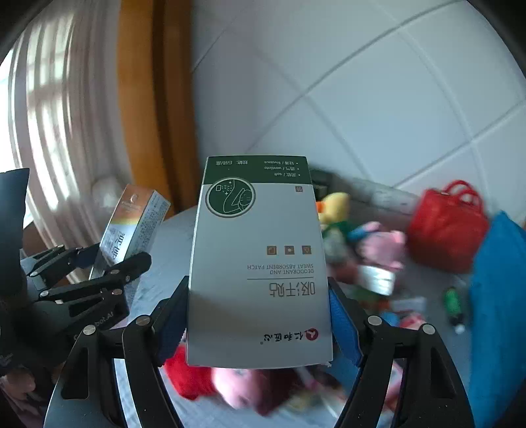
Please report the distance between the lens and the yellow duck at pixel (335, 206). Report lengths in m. 0.505 m
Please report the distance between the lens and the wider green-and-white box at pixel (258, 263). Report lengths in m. 0.105 m
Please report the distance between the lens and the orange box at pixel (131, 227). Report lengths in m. 0.146 m
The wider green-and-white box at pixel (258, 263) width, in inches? 2.9 in
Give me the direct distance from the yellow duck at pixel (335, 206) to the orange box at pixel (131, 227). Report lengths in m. 0.474 m
